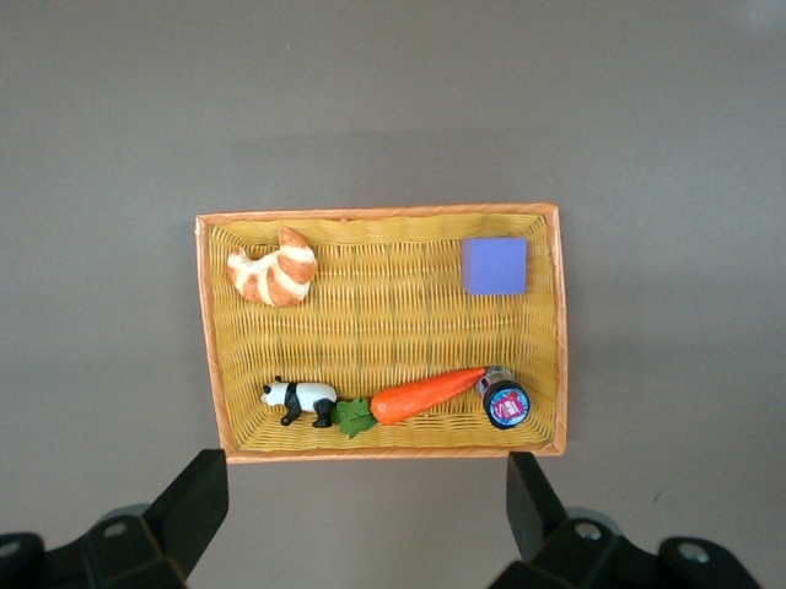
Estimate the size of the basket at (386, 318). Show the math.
True span ~ 39.7 cm
Edges: (205, 339), (565, 327)
Apparent span = sqrt((565 - 205)**2 + (339 - 327)**2) = 360 px
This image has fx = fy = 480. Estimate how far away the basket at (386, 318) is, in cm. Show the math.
Depth = focal length * true span / apparent span = 480 * 39.7 / 360 = 52.9 cm
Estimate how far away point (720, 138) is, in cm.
56.1
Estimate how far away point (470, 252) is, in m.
0.509
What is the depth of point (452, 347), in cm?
58.4
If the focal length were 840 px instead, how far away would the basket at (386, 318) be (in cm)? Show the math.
Depth = focal length * true span / apparent span = 840 * 39.7 / 360 = 92.6 cm
